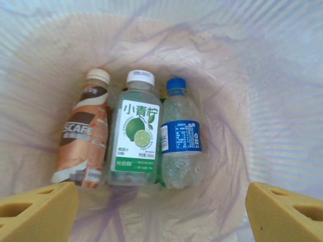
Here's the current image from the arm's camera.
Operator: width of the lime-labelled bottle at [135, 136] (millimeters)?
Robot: The lime-labelled bottle at [135, 136] is roughly 63 mm across.
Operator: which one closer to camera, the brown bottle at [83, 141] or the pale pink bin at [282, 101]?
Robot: Comparing the brown bottle at [83, 141] with the pale pink bin at [282, 101], the nearer to the camera is the pale pink bin.
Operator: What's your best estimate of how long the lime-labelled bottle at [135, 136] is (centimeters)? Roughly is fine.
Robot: The length of the lime-labelled bottle at [135, 136] is about 16 cm.
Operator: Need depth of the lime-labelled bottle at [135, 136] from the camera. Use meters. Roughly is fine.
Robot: Along the camera's viewing axis, the lime-labelled bottle at [135, 136] is 0.26 m out.
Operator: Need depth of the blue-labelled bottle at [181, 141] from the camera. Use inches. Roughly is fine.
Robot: From the viewpoint of this photo, the blue-labelled bottle at [181, 141] is 10 in away.
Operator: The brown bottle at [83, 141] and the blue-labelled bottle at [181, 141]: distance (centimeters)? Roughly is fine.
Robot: The direct distance between the brown bottle at [83, 141] and the blue-labelled bottle at [181, 141] works out to 12 cm.
